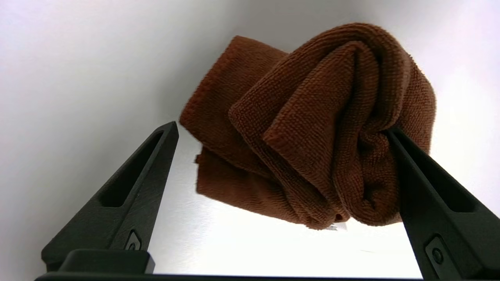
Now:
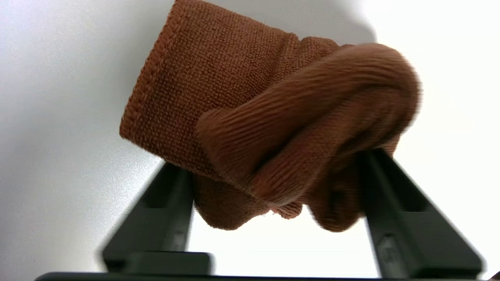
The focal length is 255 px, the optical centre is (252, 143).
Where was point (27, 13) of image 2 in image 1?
[107, 60]
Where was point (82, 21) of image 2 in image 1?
[145, 63]
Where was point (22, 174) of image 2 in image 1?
[91, 184]
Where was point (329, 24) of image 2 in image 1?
hidden
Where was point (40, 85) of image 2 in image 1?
[110, 113]
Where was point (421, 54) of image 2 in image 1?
[439, 81]
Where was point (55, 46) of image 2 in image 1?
[124, 83]
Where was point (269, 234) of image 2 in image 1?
[296, 248]
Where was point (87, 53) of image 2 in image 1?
[147, 87]
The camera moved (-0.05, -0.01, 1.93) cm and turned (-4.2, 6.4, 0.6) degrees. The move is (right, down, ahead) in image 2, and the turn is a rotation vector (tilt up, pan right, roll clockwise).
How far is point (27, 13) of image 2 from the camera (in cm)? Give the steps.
Match in image 1: (107, 60)
Lens distortion: small
With the camera's turn undone = (107, 60) rotated by (4.2, -6.4, -0.6) degrees = (61, 33)
Disparity in x = 61 - 27 = 34 px
Pixels from centre = 61 - 252 = -191 px
Depth = (focal length · move right - pixels from centre · move ahead) / disparity = (255 · (-0.05) - (-191) · 1.93) / 34 = (-12.75 - (-368.63)) / 34 = 355.88 / 34 = 10.5 cm
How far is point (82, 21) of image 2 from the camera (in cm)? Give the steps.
Match in image 1: (145, 63)
Lens distortion: small
With the camera's turn undone = (145, 63) rotated by (4.2, -6.4, -0.6) degrees = (105, 38)
Disparity in x = 105 - 82 = 23 px
Pixels from centre = 105 - 252 = -147 px
Depth = (focal length · move right - pixels from centre · move ahead) / disparity = (255 · (-0.05) - (-147) · 1.93) / 23 = (-12.75 - (-283.71)) / 23 = 270.96 / 23 = 11.8 cm
